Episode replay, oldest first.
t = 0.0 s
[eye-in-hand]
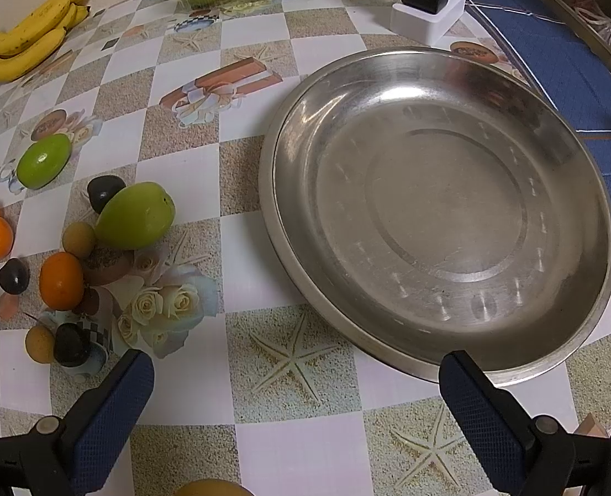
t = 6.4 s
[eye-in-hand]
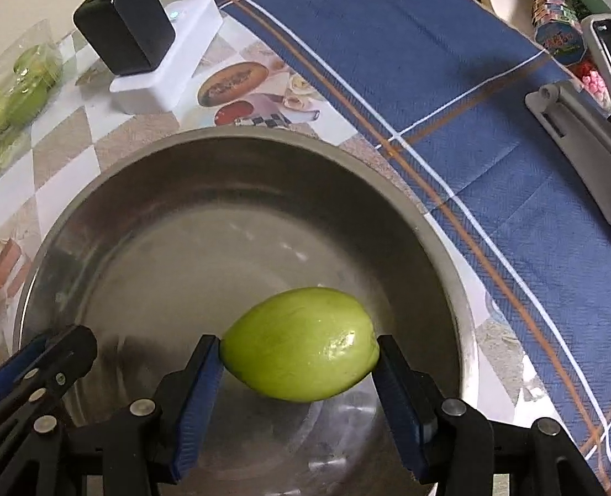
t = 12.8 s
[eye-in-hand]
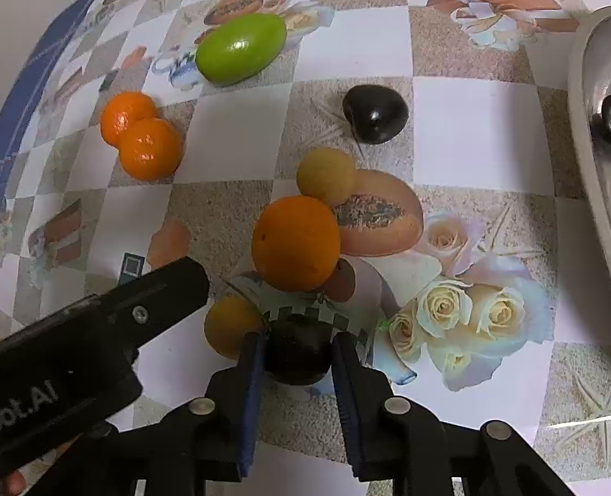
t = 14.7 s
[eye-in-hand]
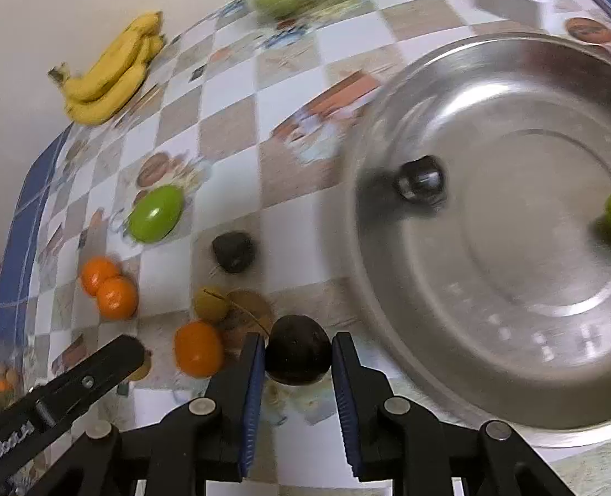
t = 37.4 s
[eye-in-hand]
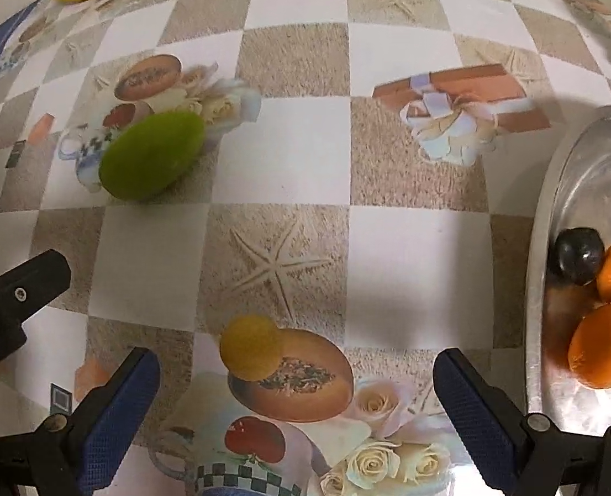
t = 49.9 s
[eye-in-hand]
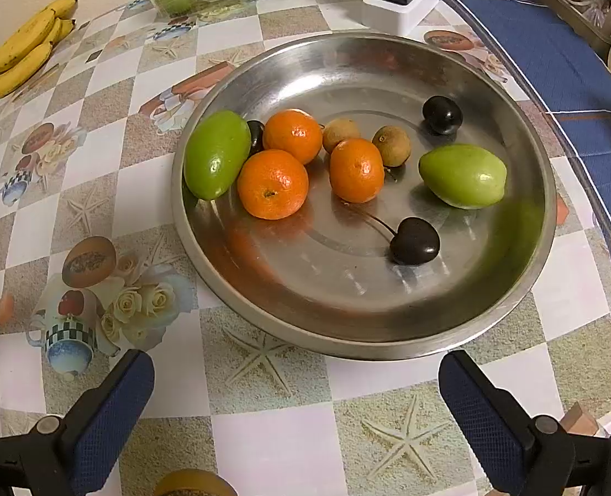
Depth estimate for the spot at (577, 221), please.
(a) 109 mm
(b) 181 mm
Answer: b
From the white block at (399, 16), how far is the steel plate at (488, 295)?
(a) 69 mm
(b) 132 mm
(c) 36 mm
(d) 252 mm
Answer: d
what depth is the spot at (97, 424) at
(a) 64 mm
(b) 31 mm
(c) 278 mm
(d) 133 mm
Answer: a
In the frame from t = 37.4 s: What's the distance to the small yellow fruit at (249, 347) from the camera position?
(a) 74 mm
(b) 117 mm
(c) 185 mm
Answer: b
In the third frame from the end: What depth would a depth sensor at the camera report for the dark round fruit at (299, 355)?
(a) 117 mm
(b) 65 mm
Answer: a
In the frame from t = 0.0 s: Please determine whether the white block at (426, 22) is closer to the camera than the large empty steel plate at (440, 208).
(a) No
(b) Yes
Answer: a
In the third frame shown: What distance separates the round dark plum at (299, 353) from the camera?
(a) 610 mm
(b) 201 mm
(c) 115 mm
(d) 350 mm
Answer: c
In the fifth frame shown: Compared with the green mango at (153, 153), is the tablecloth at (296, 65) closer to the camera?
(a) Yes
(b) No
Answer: b
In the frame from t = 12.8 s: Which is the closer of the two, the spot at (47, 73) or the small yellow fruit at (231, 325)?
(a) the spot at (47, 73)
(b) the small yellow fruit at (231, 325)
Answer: b
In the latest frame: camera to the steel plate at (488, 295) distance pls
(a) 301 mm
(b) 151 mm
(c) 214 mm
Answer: b
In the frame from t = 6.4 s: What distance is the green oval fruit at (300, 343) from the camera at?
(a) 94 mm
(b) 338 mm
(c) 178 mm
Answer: a
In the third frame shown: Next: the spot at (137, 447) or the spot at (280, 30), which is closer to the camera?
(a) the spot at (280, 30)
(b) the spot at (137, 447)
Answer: b
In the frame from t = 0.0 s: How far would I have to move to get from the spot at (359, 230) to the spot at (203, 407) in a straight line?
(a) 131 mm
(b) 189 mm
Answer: a
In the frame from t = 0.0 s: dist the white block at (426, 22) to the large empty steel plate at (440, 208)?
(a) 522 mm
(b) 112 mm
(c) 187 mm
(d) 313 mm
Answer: c
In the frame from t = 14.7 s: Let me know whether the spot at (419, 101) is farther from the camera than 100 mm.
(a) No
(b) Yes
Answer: b
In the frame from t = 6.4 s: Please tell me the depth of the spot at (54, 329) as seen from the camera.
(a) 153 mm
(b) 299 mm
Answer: a
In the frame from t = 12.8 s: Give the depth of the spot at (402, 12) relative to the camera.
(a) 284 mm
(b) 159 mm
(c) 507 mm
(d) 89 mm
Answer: b
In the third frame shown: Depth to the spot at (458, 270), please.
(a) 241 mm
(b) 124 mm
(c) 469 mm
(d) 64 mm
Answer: b
